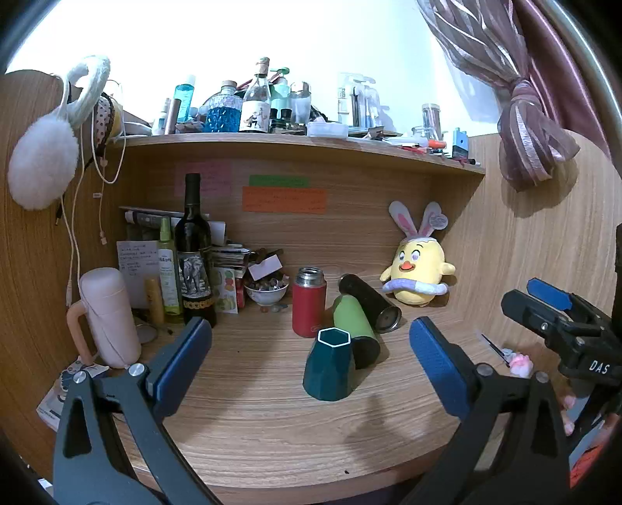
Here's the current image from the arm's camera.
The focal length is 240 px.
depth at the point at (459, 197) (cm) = 52
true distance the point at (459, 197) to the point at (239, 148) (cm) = 53
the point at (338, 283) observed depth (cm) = 63
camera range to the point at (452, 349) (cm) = 8
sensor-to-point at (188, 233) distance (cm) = 38
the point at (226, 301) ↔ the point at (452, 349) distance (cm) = 49
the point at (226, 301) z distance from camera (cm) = 50
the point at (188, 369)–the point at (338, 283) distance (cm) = 57
